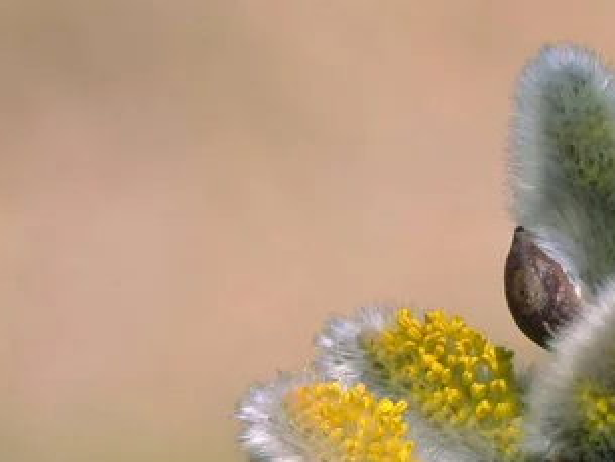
[INFO] camera-to-yellow stamen cluster @ 450,374 distance: 0.25 m
[INFO] camera-to-pixel 601,140 distance: 0.26 m
[INFO] camera-to-pixel 396,456 distance: 0.25 m
[INFO] camera-to-pixel 458,362 distance: 0.25 m
[INFO] camera-to-pixel 523,394 distance: 0.25 m
[INFO] spatial distance pixel 601,140 to pixel 523,394: 0.02 m
